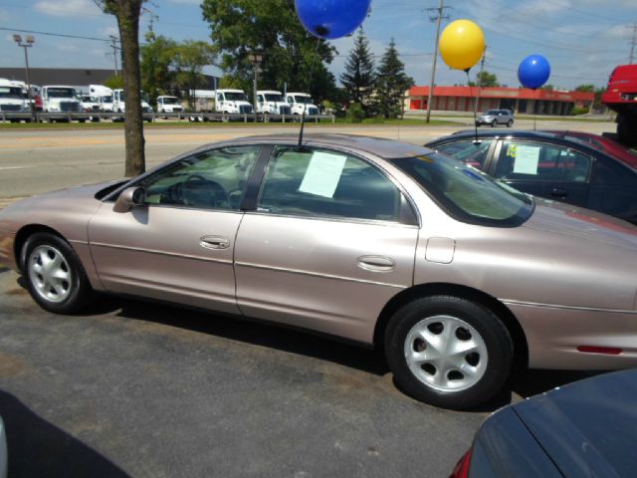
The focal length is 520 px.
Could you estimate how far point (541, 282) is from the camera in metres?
2.64

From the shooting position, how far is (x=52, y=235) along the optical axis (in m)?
4.00

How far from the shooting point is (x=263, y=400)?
3000 millimetres

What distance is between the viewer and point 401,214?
300 cm

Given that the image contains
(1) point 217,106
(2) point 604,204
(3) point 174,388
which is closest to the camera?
(3) point 174,388

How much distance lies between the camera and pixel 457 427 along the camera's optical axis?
2.79 metres

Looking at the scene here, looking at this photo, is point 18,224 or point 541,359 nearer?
point 541,359

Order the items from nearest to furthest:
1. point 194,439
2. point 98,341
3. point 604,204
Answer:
point 194,439 < point 98,341 < point 604,204

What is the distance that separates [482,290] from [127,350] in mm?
2386

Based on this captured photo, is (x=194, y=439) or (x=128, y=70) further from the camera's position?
(x=128, y=70)

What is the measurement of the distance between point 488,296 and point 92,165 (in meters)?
12.4

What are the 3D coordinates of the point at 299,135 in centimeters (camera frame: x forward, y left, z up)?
(360, 13, 71)

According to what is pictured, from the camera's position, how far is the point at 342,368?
134 inches

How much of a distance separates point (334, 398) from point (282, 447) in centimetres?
54

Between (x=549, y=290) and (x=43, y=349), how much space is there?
3237mm

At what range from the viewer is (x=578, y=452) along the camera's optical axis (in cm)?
136

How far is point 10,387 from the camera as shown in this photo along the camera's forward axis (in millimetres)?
3074

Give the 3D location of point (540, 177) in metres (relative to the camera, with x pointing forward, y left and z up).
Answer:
(5.17, -2.21, 0.61)

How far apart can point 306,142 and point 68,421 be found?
218 cm

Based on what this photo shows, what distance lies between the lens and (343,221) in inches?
122

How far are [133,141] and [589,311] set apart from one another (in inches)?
271

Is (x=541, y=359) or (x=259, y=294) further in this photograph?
(x=259, y=294)

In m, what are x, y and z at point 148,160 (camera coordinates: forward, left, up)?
(13.99, 4.57, 2.10)
